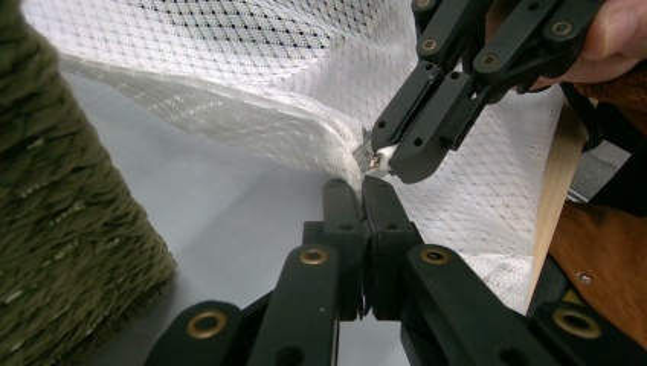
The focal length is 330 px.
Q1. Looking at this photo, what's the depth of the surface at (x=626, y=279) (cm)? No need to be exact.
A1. 26

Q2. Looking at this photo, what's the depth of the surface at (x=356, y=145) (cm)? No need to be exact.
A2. 11

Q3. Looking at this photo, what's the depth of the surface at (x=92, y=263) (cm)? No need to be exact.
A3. 8

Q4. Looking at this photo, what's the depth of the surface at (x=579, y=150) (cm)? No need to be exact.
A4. 27

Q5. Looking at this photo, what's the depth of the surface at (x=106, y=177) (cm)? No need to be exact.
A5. 7

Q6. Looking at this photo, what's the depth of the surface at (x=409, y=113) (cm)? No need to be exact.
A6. 13

